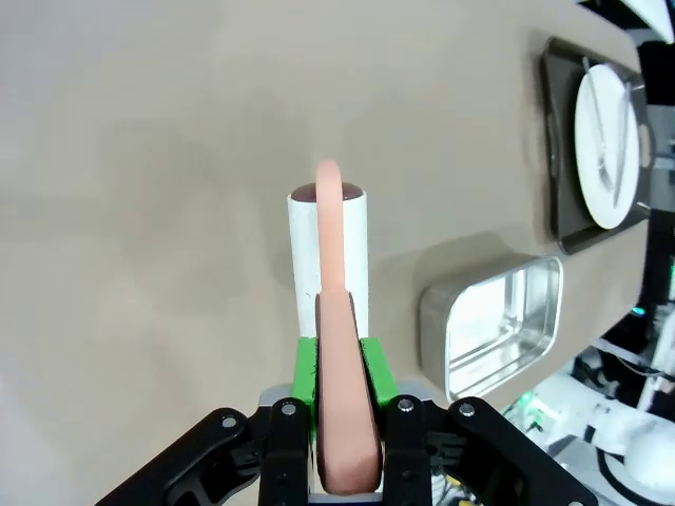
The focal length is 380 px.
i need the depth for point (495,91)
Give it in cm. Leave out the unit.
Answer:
37.1
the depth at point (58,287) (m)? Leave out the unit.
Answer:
0.228
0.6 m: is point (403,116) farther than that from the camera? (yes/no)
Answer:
No.
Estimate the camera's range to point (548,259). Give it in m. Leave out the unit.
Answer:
0.379
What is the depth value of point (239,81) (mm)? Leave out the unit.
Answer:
260
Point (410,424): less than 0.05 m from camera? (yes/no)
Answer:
No.
